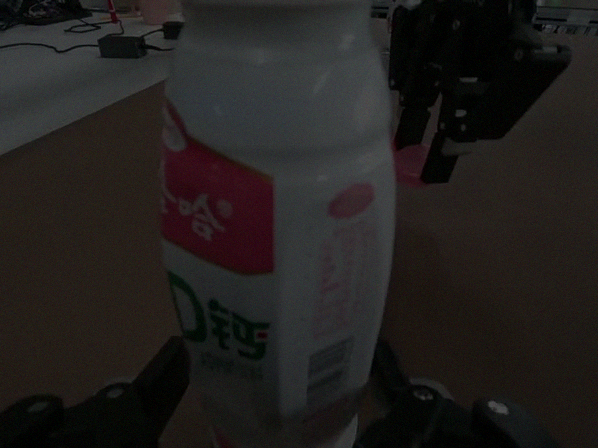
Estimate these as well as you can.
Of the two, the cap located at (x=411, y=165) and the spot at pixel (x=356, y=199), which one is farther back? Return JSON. {"value": "cap located at (x=411, y=165)"}
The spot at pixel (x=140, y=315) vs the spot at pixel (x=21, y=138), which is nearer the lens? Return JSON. {"value": "spot at pixel (x=140, y=315)"}
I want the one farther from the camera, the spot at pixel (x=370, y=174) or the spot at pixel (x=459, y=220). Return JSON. {"value": "spot at pixel (x=459, y=220)"}
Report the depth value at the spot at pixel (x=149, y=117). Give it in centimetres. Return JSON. {"value_cm": 47.7}
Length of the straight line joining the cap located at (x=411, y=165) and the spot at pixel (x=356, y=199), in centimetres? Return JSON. {"value_cm": 22.7}
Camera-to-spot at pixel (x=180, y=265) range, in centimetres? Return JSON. {"value_cm": 8.4}
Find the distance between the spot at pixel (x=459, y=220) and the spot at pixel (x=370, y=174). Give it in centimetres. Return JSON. {"value_cm": 26.6}
